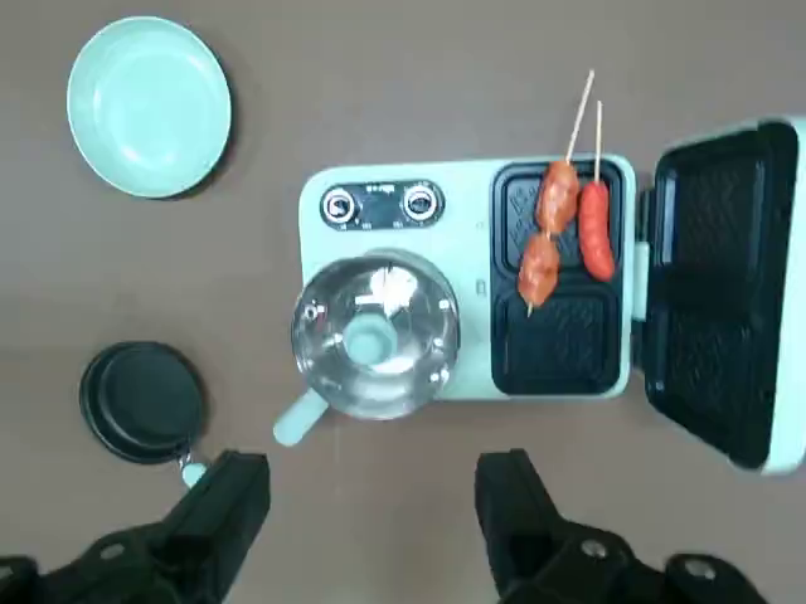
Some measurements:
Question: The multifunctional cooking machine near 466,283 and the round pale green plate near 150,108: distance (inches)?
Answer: I get 16.7 in.

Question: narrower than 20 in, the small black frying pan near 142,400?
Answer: Yep

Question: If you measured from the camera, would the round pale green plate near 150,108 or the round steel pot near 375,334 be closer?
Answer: The round steel pot is closer to the camera.

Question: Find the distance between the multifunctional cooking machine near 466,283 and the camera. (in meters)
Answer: 0.523 m, roughly.

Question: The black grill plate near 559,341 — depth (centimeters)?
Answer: The depth is 52.2 cm.

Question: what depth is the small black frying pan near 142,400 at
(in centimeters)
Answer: Around 62.7 cm.

